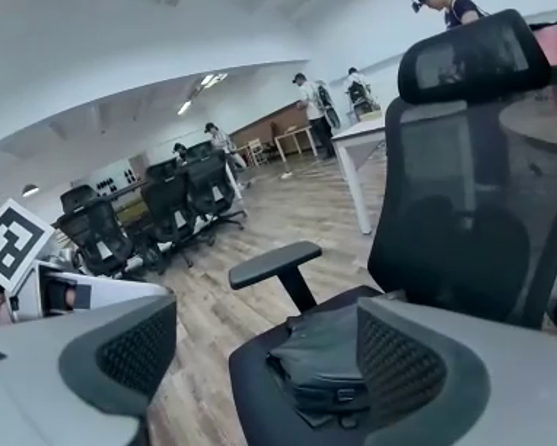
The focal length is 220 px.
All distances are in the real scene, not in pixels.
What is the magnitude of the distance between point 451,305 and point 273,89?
235.91 inches

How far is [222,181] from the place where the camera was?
245.7 cm

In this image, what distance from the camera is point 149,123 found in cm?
414.9

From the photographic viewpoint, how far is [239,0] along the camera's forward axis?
2.719 metres

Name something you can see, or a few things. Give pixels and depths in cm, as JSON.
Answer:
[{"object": "bag", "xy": [322, 362], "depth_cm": 37.0}]

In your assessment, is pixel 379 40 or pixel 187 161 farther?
pixel 379 40

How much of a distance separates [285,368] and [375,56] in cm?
483.1

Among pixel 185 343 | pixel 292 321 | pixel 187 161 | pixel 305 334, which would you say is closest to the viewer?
pixel 305 334

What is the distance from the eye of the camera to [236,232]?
2609mm

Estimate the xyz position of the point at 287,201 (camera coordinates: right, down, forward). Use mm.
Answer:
(129, -282, 2936)

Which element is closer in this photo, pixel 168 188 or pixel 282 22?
pixel 168 188

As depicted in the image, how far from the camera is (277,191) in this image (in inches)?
139.20

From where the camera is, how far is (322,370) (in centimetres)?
35.2

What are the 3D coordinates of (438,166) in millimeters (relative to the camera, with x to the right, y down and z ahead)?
(382, -121, 453)

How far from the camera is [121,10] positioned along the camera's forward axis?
1.723m

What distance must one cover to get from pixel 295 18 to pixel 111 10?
3.783 meters

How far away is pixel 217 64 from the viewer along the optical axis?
9.251 ft

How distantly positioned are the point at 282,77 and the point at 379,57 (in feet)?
8.216
